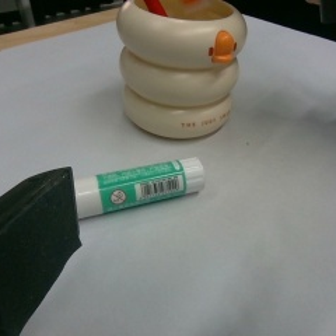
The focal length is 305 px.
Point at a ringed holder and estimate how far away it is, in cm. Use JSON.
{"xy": [181, 66], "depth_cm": 22.1}
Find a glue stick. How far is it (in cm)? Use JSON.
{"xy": [139, 187], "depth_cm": 19.5}
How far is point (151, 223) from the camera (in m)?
0.201
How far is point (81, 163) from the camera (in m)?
0.236
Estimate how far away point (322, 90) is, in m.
0.375
